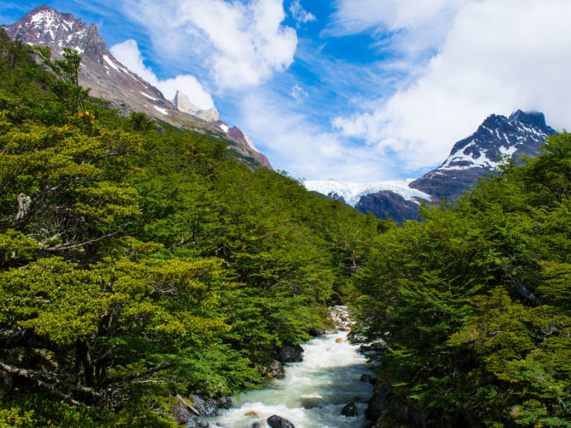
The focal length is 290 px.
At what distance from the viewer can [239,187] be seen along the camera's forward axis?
121ft

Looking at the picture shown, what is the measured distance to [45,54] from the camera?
2235 centimetres

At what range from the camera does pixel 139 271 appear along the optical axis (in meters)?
10.2

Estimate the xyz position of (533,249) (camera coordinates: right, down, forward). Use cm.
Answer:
(1170, 167, 1297)

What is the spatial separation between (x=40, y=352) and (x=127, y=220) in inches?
266

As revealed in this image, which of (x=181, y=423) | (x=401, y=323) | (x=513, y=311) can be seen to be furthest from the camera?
(x=401, y=323)

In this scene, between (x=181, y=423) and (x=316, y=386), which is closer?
(x=181, y=423)

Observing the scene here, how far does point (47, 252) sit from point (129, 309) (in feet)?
20.9

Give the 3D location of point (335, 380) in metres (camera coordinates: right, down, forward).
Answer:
(3.80, 12.54, 21.70)

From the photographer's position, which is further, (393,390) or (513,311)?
(393,390)

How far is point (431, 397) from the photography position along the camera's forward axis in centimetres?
1192

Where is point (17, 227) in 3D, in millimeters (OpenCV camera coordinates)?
(-9993, 496, 11554)

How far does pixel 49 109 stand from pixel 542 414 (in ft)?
102

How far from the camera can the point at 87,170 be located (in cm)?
1265

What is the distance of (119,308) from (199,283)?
2460 millimetres

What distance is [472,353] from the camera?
39.3 ft

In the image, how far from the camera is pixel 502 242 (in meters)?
14.1

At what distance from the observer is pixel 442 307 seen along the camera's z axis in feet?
41.3

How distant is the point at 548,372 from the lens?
8.48 meters

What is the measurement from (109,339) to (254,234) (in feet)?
56.6

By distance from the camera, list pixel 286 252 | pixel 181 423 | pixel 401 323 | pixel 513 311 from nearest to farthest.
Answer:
pixel 513 311 → pixel 181 423 → pixel 401 323 → pixel 286 252

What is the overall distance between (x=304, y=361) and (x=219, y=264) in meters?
18.3

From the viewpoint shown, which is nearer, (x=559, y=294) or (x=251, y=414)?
(x=559, y=294)
